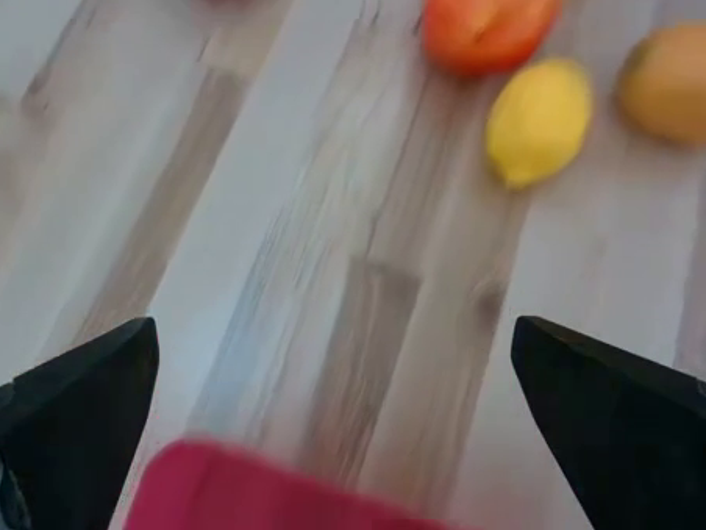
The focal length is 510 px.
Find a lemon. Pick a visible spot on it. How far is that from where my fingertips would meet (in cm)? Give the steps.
Where the fingertips would meet: pixel (336, 344), depth ≈ 11.0 cm
Lemon: pixel (542, 108), depth ≈ 25.3 cm
Forward = object depth - fingertip depth = 25.3 - 11.0 = 14.3 cm
Right of the fingertips ≈ 11.7 cm
Down from the fingertips ≈ -9.3 cm
Total distance = √(forward² + right² + down²) = √(14.3² + 11.7² + (-9.3)²) = 20.7 cm
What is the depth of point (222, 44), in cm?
32.0
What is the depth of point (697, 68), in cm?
25.0
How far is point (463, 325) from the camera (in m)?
0.265
